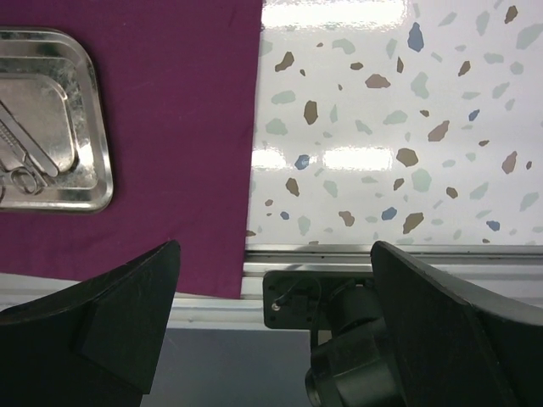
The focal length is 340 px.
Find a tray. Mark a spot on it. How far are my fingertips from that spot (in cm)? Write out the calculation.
Where the fingertips would meet: at (275, 248), depth ≈ 14.9 cm
Tray: at (94, 181), depth ≈ 32.3 cm
Forward = object depth - fingertip depth = 32.3 - 14.9 = 17.4 cm
Right of the fingertips ≈ -17.8 cm
Down from the fingertips ≈ -4.4 cm
Straight-line distance = sqrt(forward^2 + right^2 + down^2) = sqrt(17.4^2 + (-17.8)^2 + (-4.4)^2) = 25.3 cm
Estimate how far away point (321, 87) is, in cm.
28.8
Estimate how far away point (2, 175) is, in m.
0.325
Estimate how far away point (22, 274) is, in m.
0.370
